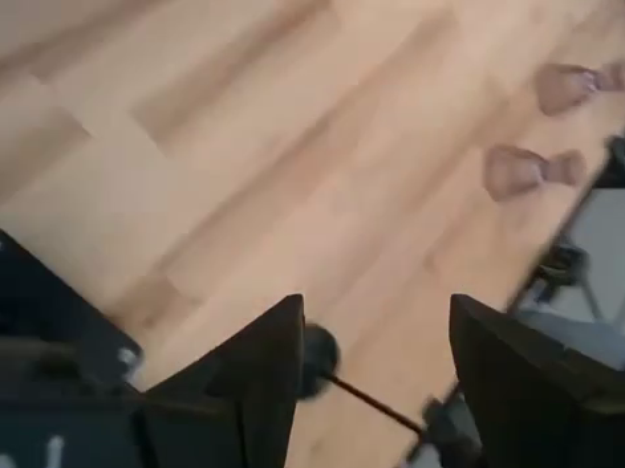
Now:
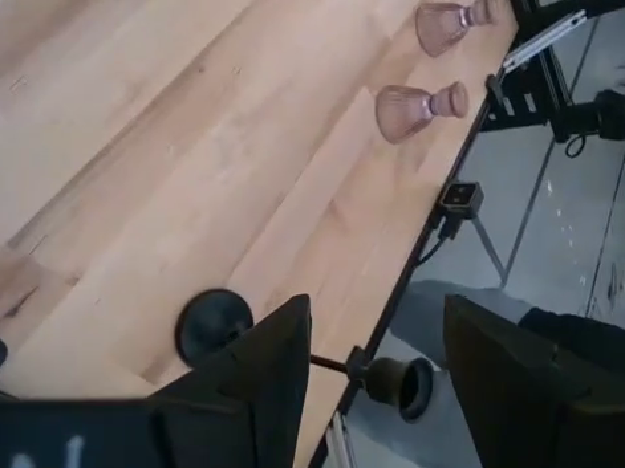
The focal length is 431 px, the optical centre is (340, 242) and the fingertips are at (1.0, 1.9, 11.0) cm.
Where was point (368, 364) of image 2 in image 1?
[452, 437]
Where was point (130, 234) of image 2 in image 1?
[247, 267]
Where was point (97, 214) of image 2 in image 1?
[223, 247]
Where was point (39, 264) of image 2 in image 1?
[172, 285]
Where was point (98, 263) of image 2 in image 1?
[219, 289]
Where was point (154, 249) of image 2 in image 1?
[264, 283]
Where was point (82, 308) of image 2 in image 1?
[201, 327]
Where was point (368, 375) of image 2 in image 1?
[444, 445]
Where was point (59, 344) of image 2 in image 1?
[183, 356]
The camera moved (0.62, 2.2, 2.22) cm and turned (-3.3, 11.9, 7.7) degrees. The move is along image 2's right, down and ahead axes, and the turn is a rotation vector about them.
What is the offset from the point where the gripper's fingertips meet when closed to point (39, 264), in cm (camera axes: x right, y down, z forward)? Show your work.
Match in image 1: (172, 285)
Lens distortion: small
Without the rotation = (172, 285) rotated by (3.3, -11.9, -7.7) degrees = (66, 294)
Parallax in y = 294 − 264 = 30 px
Pixels from centre = 294 − 242 = 52 px
Depth = (focal length × move down − pixels from centre × move ahead) / parallax = (431 × 2.2 − 52 × 2.22) / 30 = (948.2 − 115.44) / 30 = 832.76 / 30 = 27.8 cm
Right of the camera ≈ -19.7 cm
Down from the camera ≈ 1.4 cm
Offset = (right, down, depth) − fingertips = (-19.7, 1.4, 27.8) − (1.0, 1.9, 11.0) = (-20.7, -0.5, 16.8) cm
Between the fingers? no
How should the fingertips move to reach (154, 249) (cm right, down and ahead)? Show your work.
Match in image 1: (264, 283)
Lens distortion: small
Without the rotation = (264, 283) rotated by (3.3, -11.9, -7.7) degrees = (173, 276)
Parallax in y = 276 − 249 = 27 px
Pixels from centre = 276 − 242 = 34 px
Depth = (focal length × move down − pixels from centre × move ahead) / parallax = (431 × 2.2 − 34 × 2.22) / 27 = (948.2 − 75.48) / 27 = 872.72 / 27 = 32.3 cm
Right of the camera = (x − centre x) × depth / focal length = (154 − 340) × 32.3 / 431 = -13.9 cm
Down from the camera = (y − centre y) × depth / focal length = (249 − 242) × 32.3 / 431 = 0.5 cm
Offset = (right, down, depth) − fingertips = (-13.9, 0.5, 32.3) − (1.0, 1.9, 11.0) = (-14.9, -1.4, 21.3) cm
Between the fingers? no
